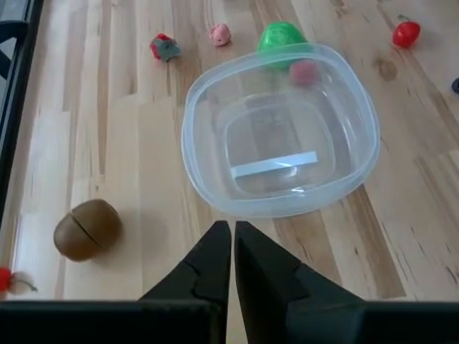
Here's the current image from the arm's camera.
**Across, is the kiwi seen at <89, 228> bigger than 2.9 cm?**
yes

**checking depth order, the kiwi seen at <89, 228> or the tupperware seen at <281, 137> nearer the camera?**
It's the kiwi.

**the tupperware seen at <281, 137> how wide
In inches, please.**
It measures about 7.9 in.

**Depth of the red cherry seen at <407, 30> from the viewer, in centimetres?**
It's about 34.2 cm away.

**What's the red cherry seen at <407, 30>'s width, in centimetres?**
2.5 cm

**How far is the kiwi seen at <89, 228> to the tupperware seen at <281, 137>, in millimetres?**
It's about 214 mm.

